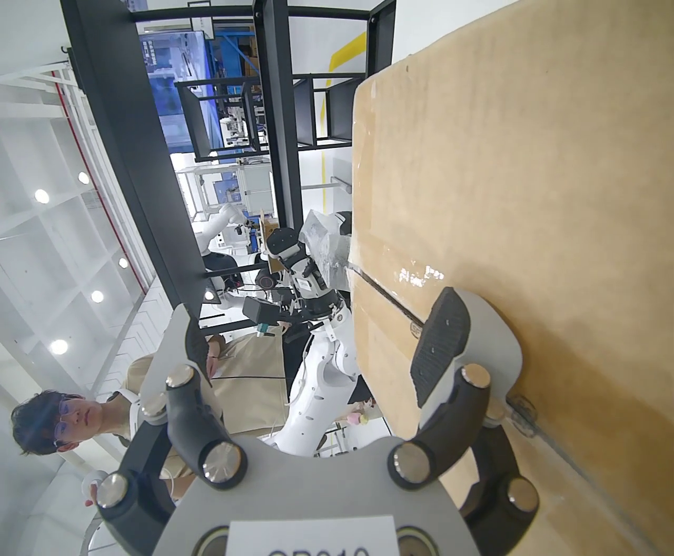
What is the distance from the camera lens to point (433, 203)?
0.108 m

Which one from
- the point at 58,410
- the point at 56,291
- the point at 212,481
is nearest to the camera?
the point at 212,481

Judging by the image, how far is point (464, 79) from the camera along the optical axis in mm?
83

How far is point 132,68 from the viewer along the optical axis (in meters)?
0.545

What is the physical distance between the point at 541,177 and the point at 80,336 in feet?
17.575

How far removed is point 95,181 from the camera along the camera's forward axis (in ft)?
13.883

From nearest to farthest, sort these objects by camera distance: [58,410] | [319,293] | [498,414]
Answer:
[498,414] → [319,293] → [58,410]

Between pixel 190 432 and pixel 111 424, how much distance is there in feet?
3.435

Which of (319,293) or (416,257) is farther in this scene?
(319,293)

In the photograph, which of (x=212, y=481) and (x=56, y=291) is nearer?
(x=212, y=481)

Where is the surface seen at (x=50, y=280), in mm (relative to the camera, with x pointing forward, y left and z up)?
(3442, 3976, -28)

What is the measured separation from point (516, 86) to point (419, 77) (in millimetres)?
48

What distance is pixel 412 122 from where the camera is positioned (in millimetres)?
115

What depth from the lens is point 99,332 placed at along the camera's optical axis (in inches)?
159.74

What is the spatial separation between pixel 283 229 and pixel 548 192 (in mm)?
393

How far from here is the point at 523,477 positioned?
0.213 ft

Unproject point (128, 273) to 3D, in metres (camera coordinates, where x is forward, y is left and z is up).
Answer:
(4.883, 3.905, 0.087)

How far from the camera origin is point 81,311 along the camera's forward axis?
3851 mm

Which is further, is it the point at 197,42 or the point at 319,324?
the point at 197,42

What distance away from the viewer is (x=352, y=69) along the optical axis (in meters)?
1.633

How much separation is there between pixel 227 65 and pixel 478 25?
12.267 feet

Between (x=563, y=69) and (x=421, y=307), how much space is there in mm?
99

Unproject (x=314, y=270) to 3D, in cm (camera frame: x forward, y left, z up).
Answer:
(39.5, 2.4, 0.9)
